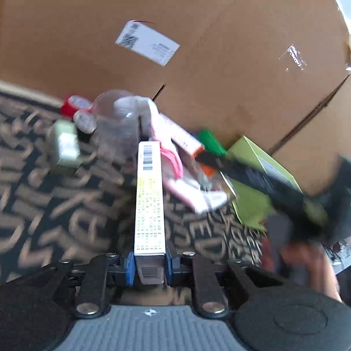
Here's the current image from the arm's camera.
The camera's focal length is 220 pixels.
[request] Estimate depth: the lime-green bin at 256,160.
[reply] About 34.9 centimetres.
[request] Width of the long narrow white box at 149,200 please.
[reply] The long narrow white box at 149,200: about 1.9 centimetres.
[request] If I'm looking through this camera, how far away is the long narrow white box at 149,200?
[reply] Its depth is about 14.5 centimetres.
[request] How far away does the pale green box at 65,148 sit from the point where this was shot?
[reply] Maybe 18.2 centimetres.
